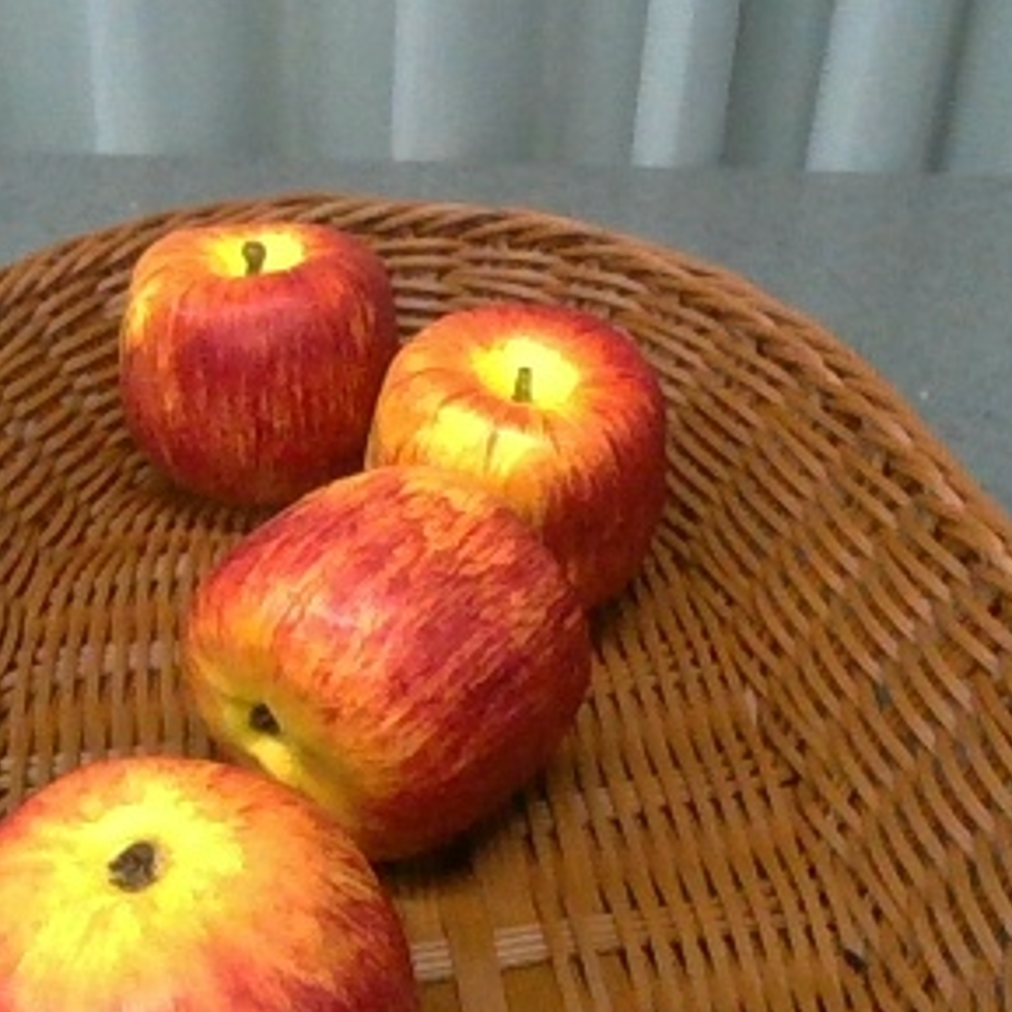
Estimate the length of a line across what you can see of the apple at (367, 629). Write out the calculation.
Physical size ~ 6.5 cm
Opposite edges: (264, 526), (521, 784)
Apparent size = sqrt((521 - 264)**2 + (784 - 526)**2) = 364 px
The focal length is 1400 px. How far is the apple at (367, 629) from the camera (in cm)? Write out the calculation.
Depth = focal length * physical size / apparent size = 1400 * 6.5 / 364 = 25.0 cm
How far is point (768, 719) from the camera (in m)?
0.297
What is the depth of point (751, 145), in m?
0.657
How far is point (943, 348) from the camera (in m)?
0.481
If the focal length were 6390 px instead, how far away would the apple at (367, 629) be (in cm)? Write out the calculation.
Depth = focal length * physical size / apparent size = 6390 * 6.5 / 364 = 114.1 cm
